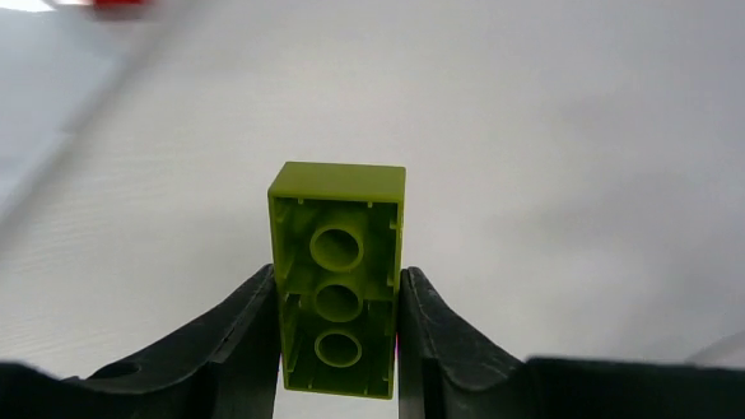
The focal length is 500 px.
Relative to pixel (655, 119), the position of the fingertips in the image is lower.
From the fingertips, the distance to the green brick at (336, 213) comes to 3.4 centimetres.
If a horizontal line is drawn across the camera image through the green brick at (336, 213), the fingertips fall below it.
